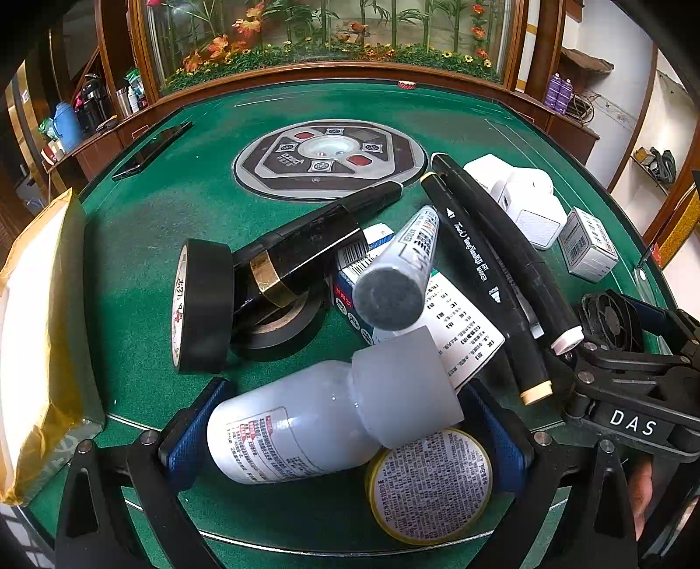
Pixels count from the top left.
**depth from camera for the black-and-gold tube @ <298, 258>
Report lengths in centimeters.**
9.5 centimetres.

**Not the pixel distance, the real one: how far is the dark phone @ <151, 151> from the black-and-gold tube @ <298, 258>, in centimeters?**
38.7 centimetres.

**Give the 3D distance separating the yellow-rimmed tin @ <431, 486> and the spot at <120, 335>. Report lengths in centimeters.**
18.5 centimetres.

